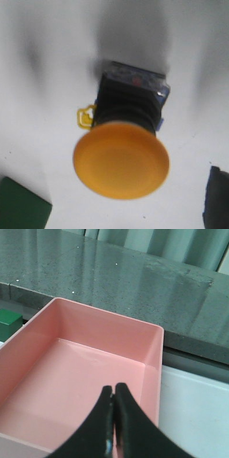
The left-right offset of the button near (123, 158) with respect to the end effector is 0.3 in to the right.
